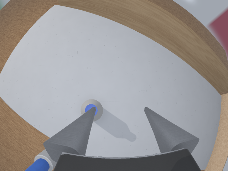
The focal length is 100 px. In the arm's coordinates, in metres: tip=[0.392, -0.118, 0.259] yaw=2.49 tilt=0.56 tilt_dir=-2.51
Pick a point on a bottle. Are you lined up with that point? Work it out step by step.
Bottle: at (90, 106)
Where the gripper would land: (103, 109)
Gap right in the image ≈ -0.043 m
Gap up in the image ≈ 0.007 m
Image right, in the arm's axes = (cos(yaw), sin(yaw)) = (cos(2.49), sin(2.49)) = (-0.795, 0.606)
Image up, in the arm's axes = (-sin(yaw), cos(yaw)) = (-0.606, -0.795)
Move = gap right · image right + gap up · image up = -0.043 · (-0.795, 0.606) + 0.007 · (-0.606, -0.795) = (0.030, -0.032) m
New position = tip + move = (0.392, -0.118) + (0.030, -0.032) = (0.422, -0.150) m
Distance to move = √(0.030² + (-0.032)²) = 0.044 m
Lined up (within 0.02 m)? 0.044 ≥ 0.02, so no
